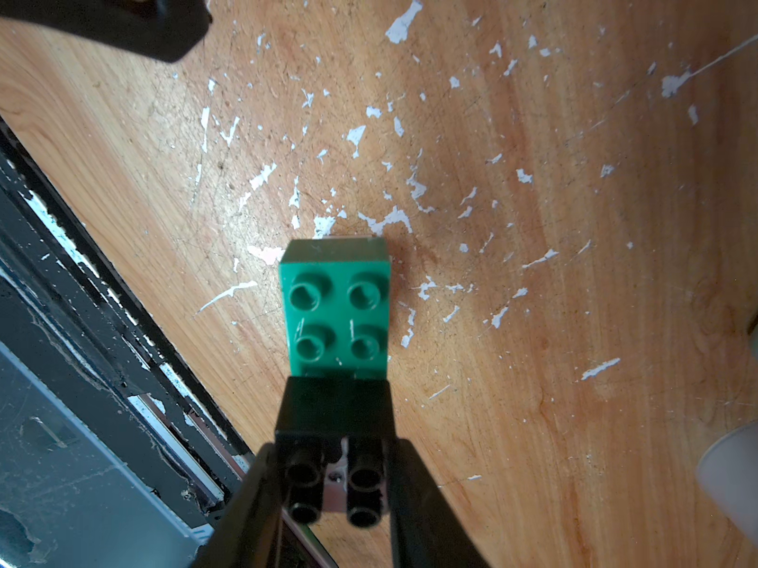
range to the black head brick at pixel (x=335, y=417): 8.6 cm
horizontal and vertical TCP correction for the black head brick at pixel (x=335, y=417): Left 0.1 cm, up 1.8 cm
